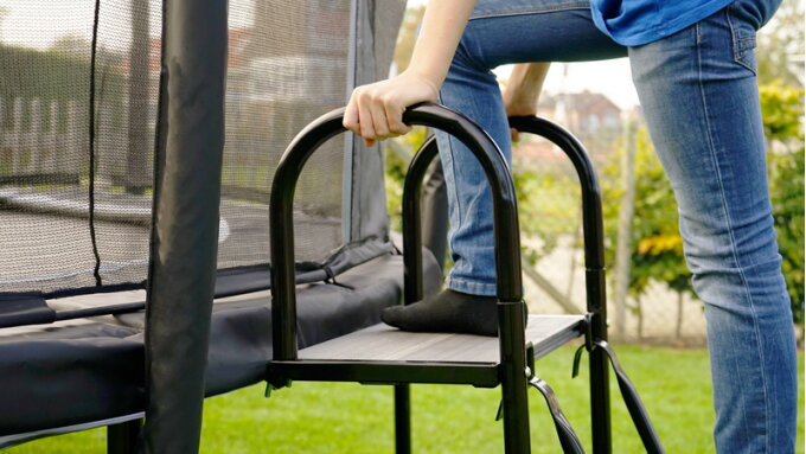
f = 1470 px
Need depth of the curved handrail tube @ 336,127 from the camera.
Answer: 2.683 m, roughly.
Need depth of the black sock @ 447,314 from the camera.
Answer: 2.957 m, roughly.
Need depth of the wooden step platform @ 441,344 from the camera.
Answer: 2.859 m, roughly.
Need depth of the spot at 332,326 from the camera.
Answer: 3.027 m, roughly.
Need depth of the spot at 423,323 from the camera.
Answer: 3.004 m, roughly.
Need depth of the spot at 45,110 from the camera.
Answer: 2.561 m, roughly.
